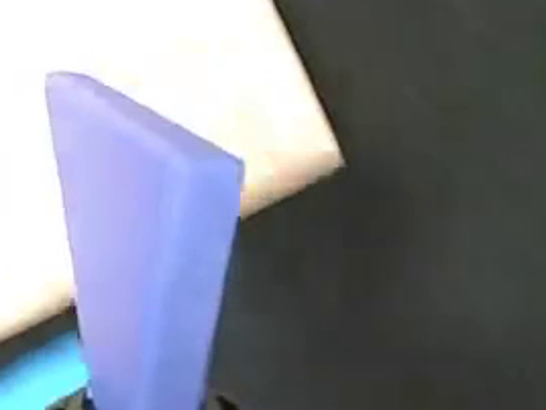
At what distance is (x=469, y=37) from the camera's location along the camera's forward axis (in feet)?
0.520

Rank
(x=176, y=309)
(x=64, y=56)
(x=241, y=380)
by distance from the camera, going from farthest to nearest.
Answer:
(x=241, y=380), (x=64, y=56), (x=176, y=309)

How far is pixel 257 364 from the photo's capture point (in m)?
0.174

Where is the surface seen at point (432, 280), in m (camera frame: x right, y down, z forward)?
(0.029, 0.014, 0.172)

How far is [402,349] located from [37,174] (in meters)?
0.075

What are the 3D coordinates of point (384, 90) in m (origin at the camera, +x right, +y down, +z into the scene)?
(0.018, -0.019, 0.160)

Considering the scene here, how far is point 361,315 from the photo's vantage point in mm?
173

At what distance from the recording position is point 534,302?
0.176m

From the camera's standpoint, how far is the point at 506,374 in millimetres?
181

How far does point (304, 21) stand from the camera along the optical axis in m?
0.154

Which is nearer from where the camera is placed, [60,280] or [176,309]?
[176,309]

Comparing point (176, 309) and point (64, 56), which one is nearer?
point (176, 309)

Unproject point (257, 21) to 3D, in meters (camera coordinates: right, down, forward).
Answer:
(-0.003, -0.029, 0.150)

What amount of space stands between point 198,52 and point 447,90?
43mm

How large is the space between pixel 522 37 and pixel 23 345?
101mm

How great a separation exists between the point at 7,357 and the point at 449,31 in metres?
0.096

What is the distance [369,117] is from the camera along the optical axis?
0.161m

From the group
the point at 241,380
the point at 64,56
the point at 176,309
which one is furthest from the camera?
the point at 241,380

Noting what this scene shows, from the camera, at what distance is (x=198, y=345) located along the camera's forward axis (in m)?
0.105

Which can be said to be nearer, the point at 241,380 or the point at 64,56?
the point at 64,56

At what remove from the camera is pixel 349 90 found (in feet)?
0.522

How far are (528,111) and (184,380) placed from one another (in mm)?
86

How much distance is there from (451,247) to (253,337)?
39 millimetres
